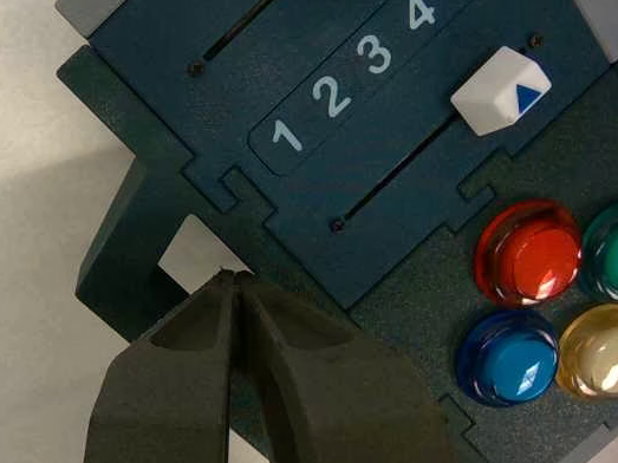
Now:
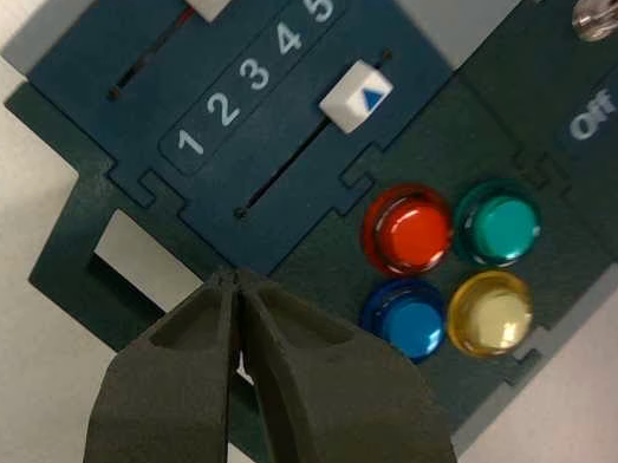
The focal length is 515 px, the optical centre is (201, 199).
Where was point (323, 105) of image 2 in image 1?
[455, 99]
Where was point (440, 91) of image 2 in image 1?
[589, 88]
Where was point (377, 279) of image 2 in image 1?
[484, 309]
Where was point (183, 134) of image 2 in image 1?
[280, 124]
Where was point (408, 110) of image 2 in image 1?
[550, 110]
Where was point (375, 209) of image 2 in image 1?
[492, 227]
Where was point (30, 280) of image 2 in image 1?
[77, 294]
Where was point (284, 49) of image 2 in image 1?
[414, 24]
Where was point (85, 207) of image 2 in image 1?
[151, 208]
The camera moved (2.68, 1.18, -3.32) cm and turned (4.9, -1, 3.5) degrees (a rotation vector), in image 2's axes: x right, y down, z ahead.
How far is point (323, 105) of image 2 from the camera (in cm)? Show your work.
Same point in image 1: (455, 99)
Lens distortion: small
With the camera's turn undone = (455, 99) rotated by (-4.9, 1, -3.5) degrees = (457, 128)
Parallax in x = 457 - 323 = 134 px
Pixels from centre = 457 - 201 = 256 px
Depth = (focal length * move right - pixels from centre * move ahead) / parallax = (515 * 2.68 - 256 * (-3.32)) / 134 = (1380.2 - (-849.92)) / 134 = 2230.12 / 134 = 16.6 cm
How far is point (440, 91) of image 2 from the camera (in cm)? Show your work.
Same point in image 1: (589, 88)
Lens distortion: small
With the camera's turn undone = (589, 88) rotated by (-4.9, 1, -3.5) degrees = (590, 109)
Parallax in x = 590 - 440 = 150 px
Pixels from centre = 590 - 201 = 389 px
Depth = (focal length * move right - pixels from centre * move ahead) / parallax = (515 * 2.68 - 389 * (-3.32)) / 150 = (1380.2 - (-1291.48)) / 150 = 2671.68 / 150 = 17.8 cm
